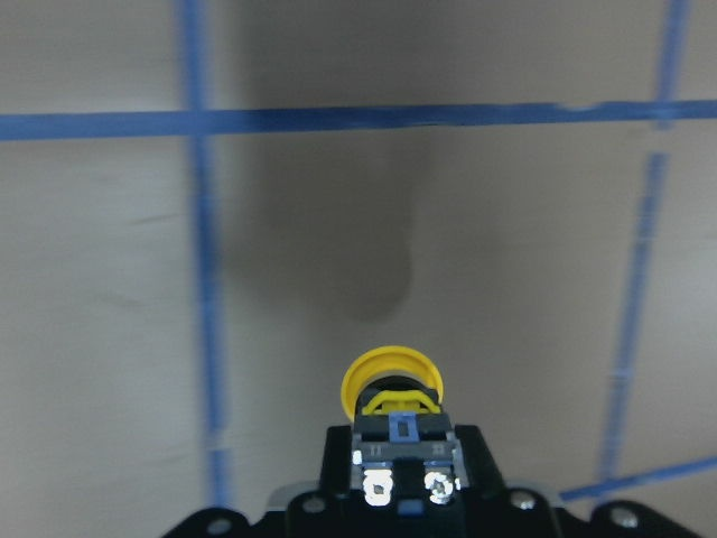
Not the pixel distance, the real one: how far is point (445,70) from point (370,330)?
128 mm
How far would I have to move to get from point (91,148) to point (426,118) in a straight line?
144 mm
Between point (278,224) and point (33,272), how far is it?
107 mm
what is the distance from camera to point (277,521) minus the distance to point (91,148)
-112 mm
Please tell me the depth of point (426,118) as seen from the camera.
239 mm
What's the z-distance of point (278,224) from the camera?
240 mm
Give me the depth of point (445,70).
235 mm
